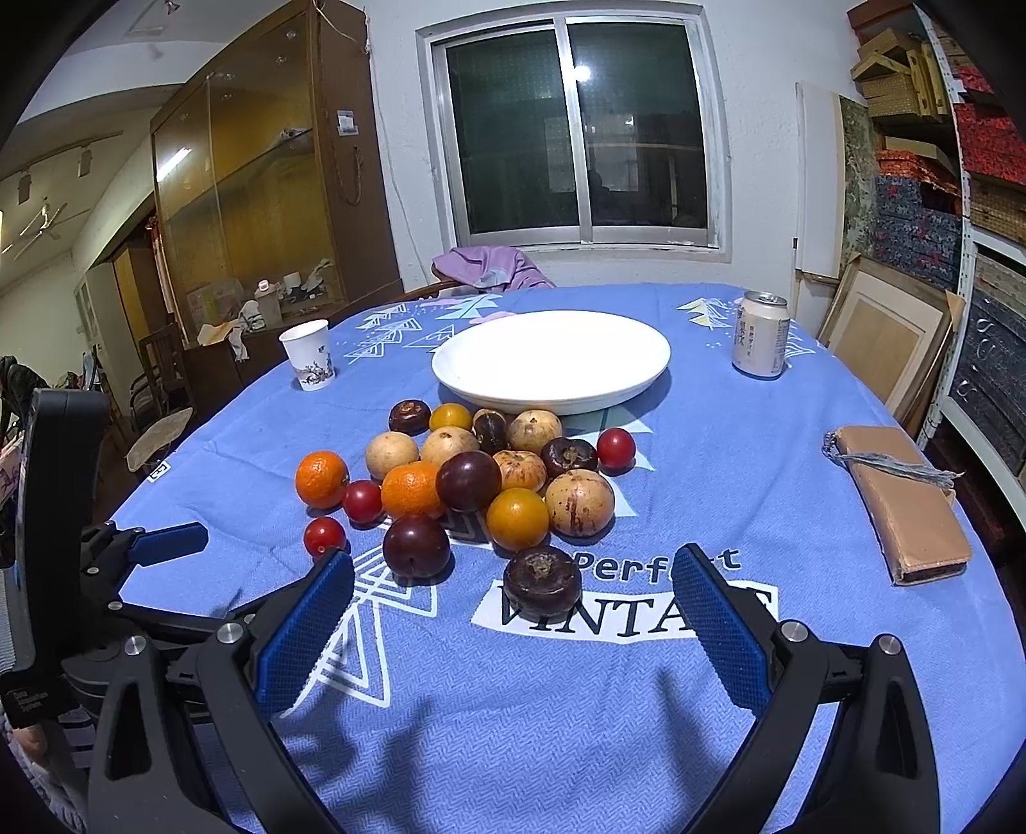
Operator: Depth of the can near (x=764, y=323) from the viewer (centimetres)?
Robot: 35.3 centimetres
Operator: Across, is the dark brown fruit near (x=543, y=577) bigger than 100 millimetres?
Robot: No
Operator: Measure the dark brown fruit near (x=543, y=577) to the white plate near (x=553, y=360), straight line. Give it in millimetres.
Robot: 311 millimetres
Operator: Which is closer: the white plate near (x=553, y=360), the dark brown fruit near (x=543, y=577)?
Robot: The dark brown fruit
